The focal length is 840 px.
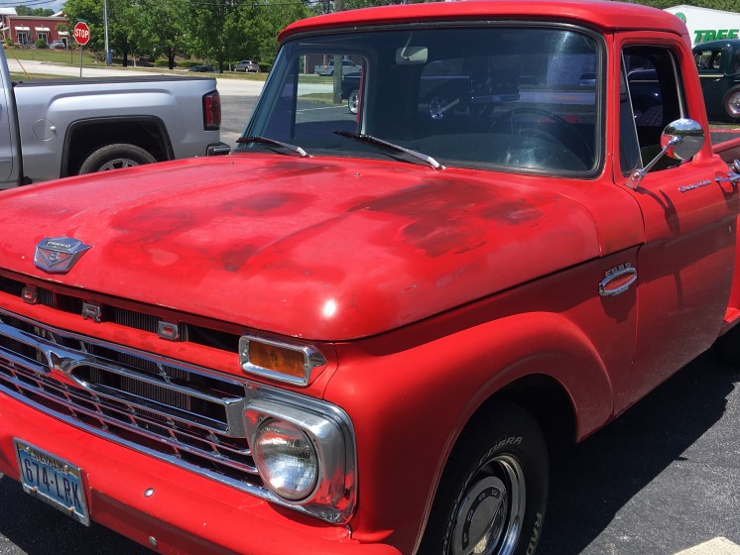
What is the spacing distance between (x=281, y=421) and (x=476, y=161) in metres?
1.57

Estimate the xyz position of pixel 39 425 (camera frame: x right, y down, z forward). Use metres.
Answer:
(-1.05, 0.47, 2.61)

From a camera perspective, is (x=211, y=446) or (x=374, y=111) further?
(x=374, y=111)

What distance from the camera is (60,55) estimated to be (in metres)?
77.7

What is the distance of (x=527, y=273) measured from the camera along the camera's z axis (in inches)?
97.9

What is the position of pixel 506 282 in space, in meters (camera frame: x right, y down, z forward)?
(0.39, 0.02, 2.41)

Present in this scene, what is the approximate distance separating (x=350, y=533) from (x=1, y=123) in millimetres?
7031

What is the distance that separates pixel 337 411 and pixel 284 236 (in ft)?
2.00

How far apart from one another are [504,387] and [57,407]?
1.41m

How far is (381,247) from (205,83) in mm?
6956

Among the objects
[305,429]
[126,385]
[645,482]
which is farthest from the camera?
[645,482]

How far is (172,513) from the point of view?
85.2 inches

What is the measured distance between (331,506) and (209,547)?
1.13ft

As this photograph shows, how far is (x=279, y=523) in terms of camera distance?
2074mm

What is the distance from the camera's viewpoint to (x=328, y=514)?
2.05 meters

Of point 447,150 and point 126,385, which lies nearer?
point 126,385

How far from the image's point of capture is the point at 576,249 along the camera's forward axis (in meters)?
2.70

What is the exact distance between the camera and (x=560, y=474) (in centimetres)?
375

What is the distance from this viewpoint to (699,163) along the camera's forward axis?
3821 millimetres

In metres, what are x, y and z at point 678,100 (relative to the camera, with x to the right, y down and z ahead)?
(1.40, -0.80, 3.90)

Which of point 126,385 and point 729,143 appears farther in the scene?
point 729,143

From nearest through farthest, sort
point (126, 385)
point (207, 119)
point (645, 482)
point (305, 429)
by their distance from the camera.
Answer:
point (305, 429)
point (126, 385)
point (645, 482)
point (207, 119)

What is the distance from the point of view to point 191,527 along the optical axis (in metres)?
2.12
